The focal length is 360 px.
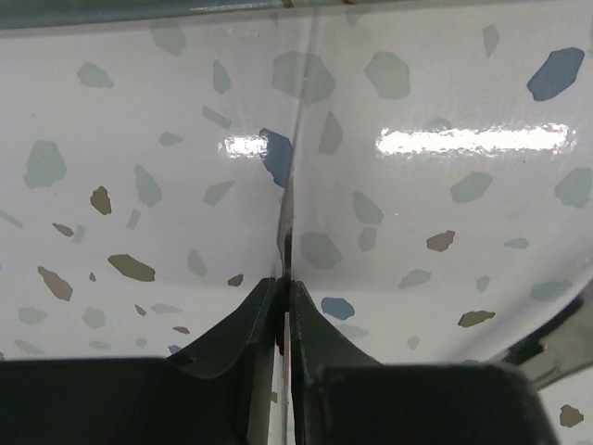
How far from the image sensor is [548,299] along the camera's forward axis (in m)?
0.15

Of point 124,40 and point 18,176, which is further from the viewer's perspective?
point 18,176

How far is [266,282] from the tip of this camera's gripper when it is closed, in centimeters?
1.3

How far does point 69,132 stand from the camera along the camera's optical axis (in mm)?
128

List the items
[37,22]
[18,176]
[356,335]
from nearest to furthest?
[356,335] < [37,22] < [18,176]

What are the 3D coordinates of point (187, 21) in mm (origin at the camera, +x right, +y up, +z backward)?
(-34, 61, -107)

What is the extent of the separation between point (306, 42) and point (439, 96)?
0.04 meters

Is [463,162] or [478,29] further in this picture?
[463,162]

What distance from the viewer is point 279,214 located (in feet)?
0.45

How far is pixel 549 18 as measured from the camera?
99mm

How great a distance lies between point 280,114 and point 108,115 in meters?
0.06

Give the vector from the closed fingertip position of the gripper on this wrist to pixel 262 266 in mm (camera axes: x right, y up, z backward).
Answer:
(-9, 7, -4)

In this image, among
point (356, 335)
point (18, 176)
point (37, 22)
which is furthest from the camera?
point (18, 176)

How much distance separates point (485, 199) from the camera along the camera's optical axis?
0.419 ft

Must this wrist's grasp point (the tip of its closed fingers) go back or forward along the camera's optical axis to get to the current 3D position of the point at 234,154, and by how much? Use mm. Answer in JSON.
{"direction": "back", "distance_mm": 21}

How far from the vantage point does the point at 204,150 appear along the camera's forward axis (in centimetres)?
12.8

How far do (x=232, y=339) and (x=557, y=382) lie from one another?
0.07 metres

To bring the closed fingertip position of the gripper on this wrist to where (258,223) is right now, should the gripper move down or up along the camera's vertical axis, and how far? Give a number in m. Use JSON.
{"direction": "up", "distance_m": 0.025}

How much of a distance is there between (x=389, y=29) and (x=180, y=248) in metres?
0.11

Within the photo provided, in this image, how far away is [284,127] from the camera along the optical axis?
12.1cm

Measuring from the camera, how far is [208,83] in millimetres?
116

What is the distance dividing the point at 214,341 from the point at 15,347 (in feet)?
0.59

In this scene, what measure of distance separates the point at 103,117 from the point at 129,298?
85mm

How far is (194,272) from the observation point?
157mm

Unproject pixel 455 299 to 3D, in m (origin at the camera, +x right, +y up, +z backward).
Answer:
(0.065, -0.031, -0.152)

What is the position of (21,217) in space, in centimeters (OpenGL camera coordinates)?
(-11.8, 0.3, -15.0)
